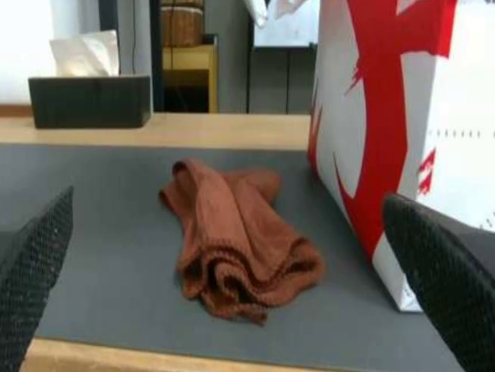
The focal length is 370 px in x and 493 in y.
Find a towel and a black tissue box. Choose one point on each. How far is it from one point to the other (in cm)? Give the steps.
Towel: at (245, 262), depth ≈ 27.0 cm
Black tissue box: at (65, 103), depth ≈ 75.5 cm
Gap in the image plane ≈ 34.3 cm
Depth gap = 75.5 − 27.0 = 48.5 cm
Distance = √(gap in the image plane² + depth gap²) = √(34.3² + 48.5²) = 59.4 cm
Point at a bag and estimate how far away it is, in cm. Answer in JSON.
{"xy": [435, 100], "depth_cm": 22.6}
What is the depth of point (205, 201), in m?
0.31
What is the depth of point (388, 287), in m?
0.27
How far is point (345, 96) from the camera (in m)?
0.36
